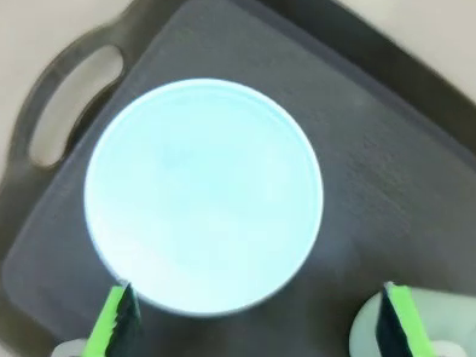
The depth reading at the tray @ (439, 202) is 27.5 centimeters.
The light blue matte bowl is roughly 11.3 centimeters across.
